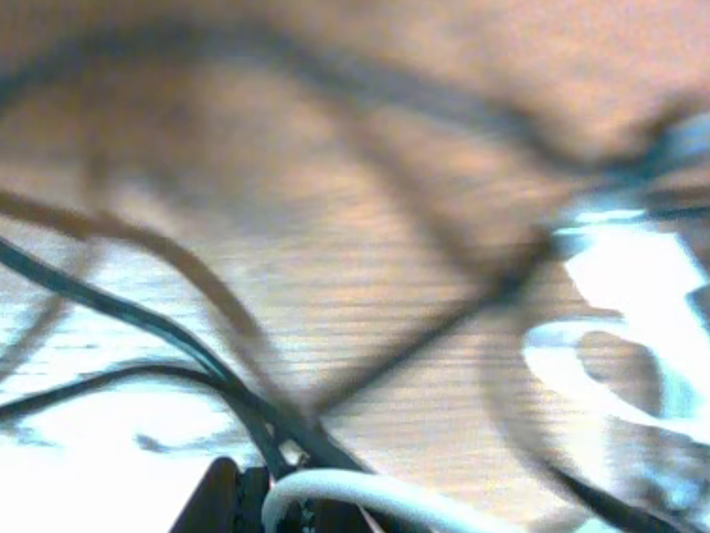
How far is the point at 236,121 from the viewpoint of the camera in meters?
0.15

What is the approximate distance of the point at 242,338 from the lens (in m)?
0.16

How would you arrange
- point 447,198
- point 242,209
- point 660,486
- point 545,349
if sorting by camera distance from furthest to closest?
1. point 660,486
2. point 545,349
3. point 447,198
4. point 242,209

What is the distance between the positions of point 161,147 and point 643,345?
0.17m

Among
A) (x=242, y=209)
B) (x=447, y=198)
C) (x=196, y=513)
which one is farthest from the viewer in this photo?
(x=447, y=198)

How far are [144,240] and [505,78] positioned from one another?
108mm

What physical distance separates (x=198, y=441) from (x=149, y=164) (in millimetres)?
75

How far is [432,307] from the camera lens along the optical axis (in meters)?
0.18

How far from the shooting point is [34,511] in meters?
0.14

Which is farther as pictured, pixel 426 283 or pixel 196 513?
pixel 426 283

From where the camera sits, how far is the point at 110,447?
5.90 inches

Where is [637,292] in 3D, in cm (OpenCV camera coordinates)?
(9.3, 0.9, 21.7)

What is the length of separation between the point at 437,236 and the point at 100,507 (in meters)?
0.12

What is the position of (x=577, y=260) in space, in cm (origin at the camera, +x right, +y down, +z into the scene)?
(6.8, -0.2, 20.2)

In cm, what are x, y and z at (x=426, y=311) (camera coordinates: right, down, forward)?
(2.0, 1.3, 18.2)

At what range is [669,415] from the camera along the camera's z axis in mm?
239

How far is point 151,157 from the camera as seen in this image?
13.9cm

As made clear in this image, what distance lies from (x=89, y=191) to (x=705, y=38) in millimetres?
189

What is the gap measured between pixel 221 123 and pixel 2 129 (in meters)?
0.05

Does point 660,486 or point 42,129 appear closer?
point 42,129

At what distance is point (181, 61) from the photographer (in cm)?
13.8

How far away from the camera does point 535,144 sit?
0.19 metres
